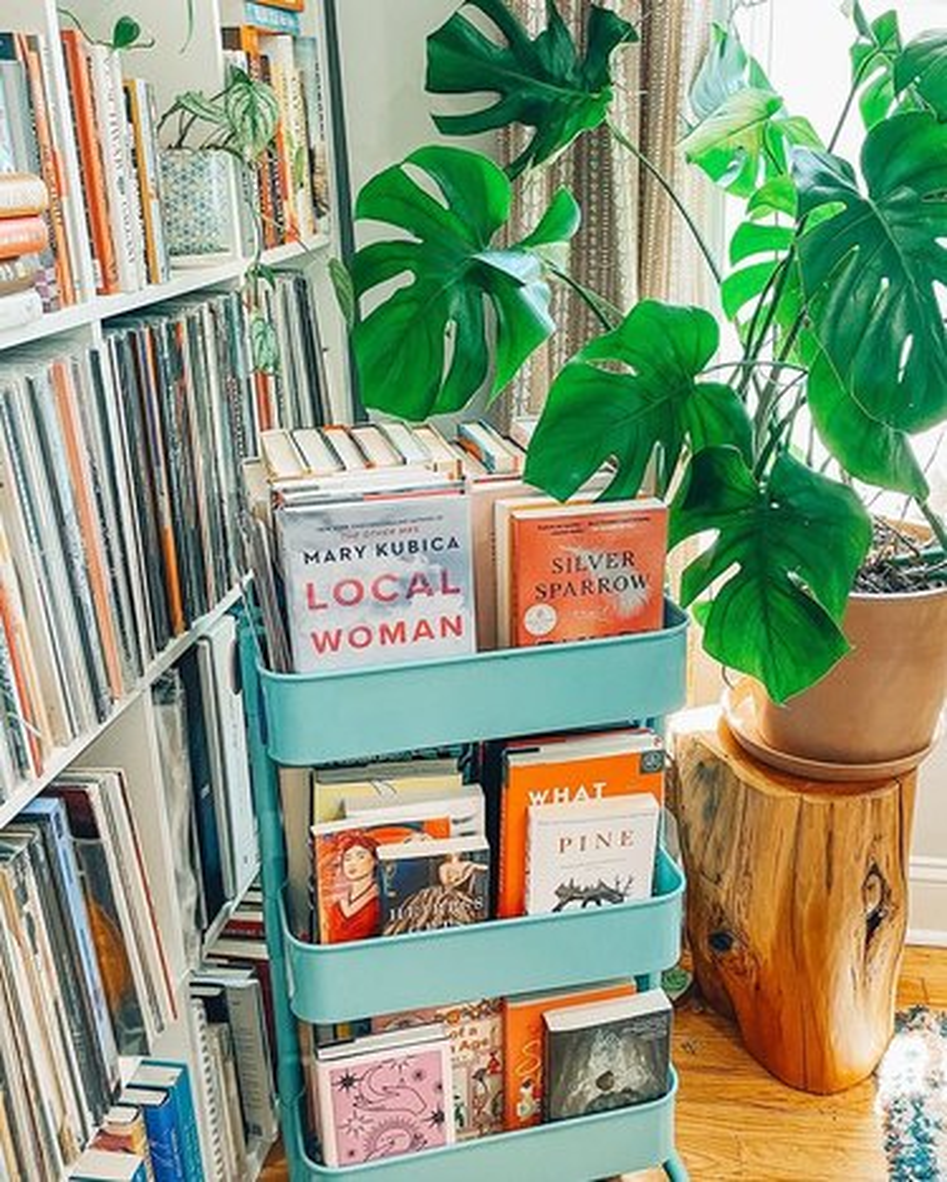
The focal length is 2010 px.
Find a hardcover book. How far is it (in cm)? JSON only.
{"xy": [564, 786], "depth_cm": 179.7}
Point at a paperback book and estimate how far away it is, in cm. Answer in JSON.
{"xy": [377, 579], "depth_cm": 169.5}
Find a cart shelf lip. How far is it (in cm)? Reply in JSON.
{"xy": [476, 698], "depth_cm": 173.6}
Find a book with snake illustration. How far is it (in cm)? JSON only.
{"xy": [385, 1097], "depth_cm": 183.8}
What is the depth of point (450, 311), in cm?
178.7
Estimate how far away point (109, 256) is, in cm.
177.6
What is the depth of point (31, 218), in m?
1.59
